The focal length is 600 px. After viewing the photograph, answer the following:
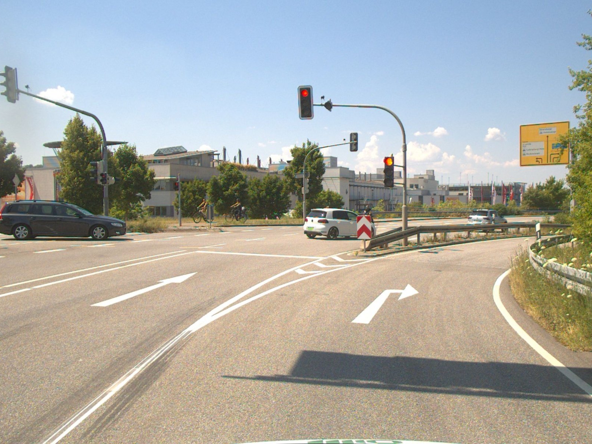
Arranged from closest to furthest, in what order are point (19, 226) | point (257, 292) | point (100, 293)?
point (100, 293), point (257, 292), point (19, 226)

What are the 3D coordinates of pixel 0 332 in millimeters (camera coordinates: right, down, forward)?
(-3399, 1213, 7047)

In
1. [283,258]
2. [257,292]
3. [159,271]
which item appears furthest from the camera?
[283,258]

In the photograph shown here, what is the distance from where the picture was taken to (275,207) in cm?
8013

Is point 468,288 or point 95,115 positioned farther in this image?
point 95,115

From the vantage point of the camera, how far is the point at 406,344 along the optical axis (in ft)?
22.9

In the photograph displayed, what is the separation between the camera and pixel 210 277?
1285cm

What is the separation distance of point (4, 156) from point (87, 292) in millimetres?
46582

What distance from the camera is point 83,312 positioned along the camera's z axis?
27.9 ft

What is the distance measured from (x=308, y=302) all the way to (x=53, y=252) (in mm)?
10624

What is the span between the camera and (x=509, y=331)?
7937 mm

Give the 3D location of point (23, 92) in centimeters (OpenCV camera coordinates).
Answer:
(-1125, -509, 2518)

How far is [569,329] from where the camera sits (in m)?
7.75

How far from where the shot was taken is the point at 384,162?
75.7 ft

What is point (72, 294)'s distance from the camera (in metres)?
10.1

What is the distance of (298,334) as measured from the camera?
294 inches

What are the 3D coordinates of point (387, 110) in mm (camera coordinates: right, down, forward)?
(3829, -4437, 24822)

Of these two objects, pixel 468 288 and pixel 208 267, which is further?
pixel 208 267

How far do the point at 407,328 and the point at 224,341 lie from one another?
252 cm

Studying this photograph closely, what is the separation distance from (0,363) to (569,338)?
6436 millimetres

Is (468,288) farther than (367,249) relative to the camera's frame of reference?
No

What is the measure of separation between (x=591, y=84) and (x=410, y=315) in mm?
5844

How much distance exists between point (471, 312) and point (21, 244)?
679 inches
